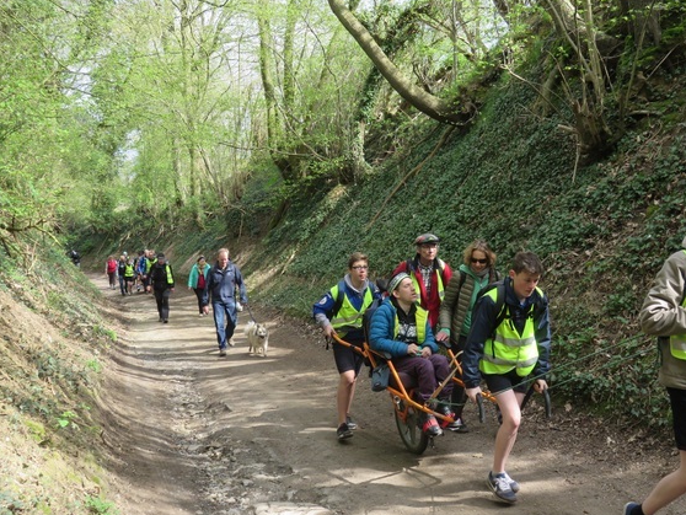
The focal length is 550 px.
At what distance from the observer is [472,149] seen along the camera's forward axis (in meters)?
13.6

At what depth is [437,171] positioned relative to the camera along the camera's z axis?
14.8 metres

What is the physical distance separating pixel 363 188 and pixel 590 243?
12.0 metres

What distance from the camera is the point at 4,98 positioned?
23.4ft

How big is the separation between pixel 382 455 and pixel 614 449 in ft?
7.39

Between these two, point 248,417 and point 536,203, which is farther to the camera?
point 536,203

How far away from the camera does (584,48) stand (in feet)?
35.5

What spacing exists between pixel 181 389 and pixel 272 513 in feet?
17.5

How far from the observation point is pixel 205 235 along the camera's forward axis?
33.1 metres

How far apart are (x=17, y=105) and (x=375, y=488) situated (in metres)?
6.57

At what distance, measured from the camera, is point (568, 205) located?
28.8ft

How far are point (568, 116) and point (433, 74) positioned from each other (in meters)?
7.78

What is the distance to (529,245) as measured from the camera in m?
8.82

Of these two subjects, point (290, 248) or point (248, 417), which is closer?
point (248, 417)

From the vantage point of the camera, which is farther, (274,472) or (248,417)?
(248,417)

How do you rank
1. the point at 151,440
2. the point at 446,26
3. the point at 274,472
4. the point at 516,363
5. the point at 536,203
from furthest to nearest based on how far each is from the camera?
the point at 446,26
the point at 536,203
the point at 151,440
the point at 274,472
the point at 516,363

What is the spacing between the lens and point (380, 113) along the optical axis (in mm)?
20196

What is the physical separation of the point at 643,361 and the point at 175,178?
33347 mm

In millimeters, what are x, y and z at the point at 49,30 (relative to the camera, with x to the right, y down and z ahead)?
(-4502, -3493, 8511)

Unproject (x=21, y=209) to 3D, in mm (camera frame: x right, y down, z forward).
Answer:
(-5018, -749, 8671)

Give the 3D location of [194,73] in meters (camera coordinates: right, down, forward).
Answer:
(-6.19, -7.71, 23.12)

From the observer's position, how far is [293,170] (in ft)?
74.8

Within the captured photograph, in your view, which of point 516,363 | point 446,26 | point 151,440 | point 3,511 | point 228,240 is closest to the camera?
point 3,511
